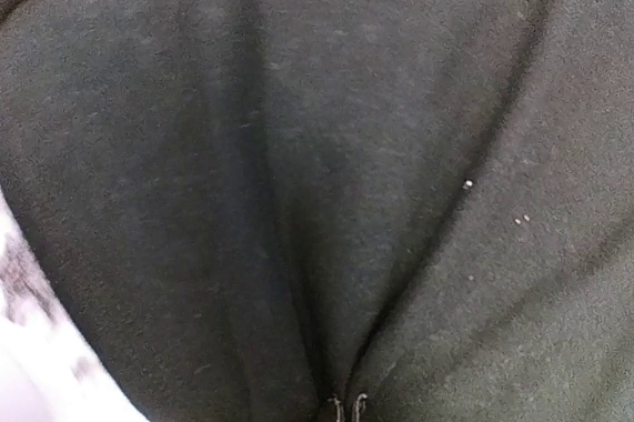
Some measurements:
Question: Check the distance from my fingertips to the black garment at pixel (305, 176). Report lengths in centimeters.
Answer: About 6.5 cm.

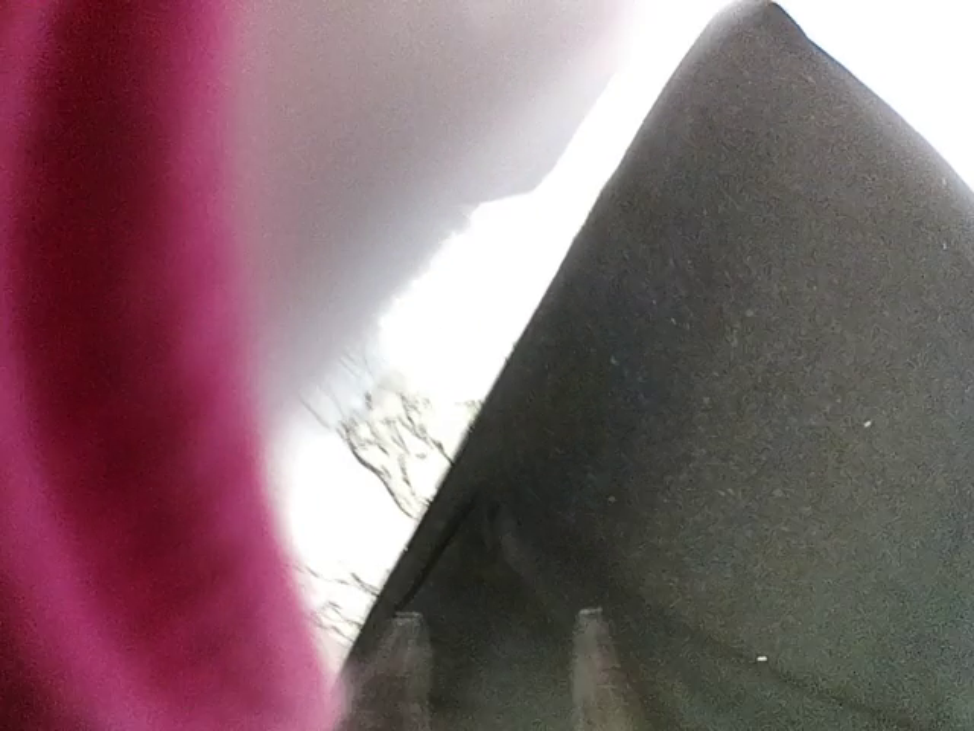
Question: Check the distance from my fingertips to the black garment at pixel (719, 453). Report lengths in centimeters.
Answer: About 12.7 cm.

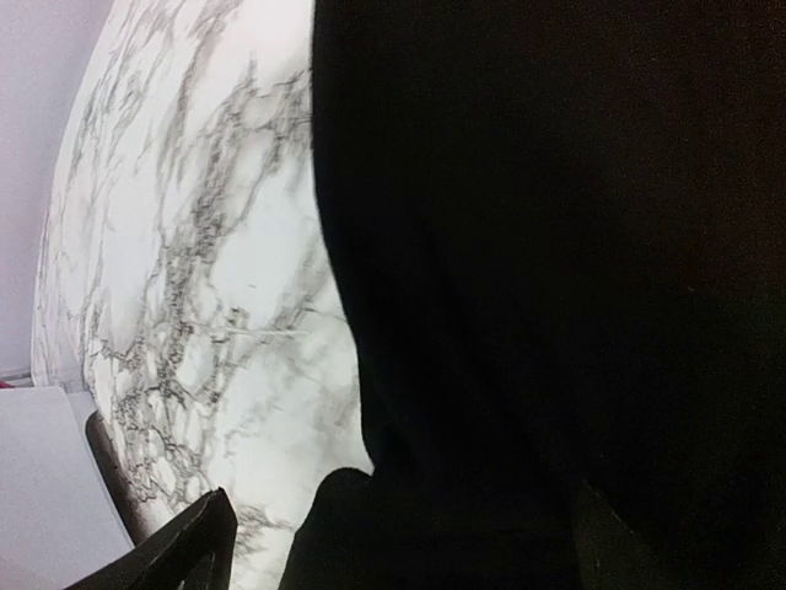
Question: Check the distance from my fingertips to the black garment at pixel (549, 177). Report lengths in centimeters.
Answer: About 8.9 cm.

